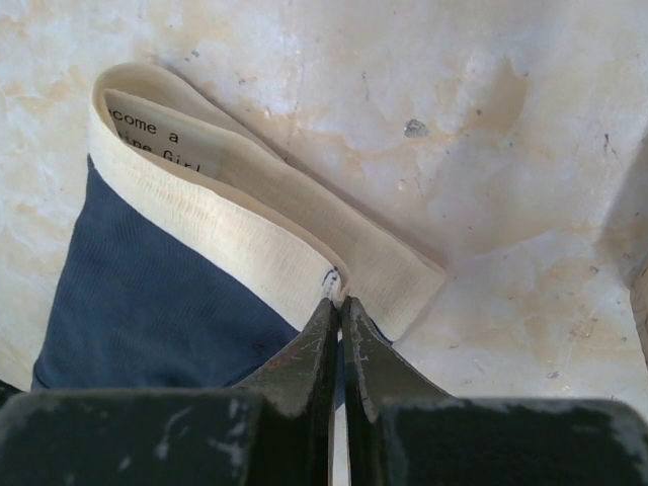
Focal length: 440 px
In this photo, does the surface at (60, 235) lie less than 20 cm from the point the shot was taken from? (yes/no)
No
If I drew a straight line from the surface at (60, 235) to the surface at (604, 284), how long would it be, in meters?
Looks like 0.270 m.
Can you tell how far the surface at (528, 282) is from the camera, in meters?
0.144 m or so.
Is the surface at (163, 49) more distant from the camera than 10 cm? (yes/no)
Yes
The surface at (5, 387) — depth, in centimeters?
Somewhere near 38.2 cm.
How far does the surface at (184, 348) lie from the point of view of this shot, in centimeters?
Approximately 19.3 cm.
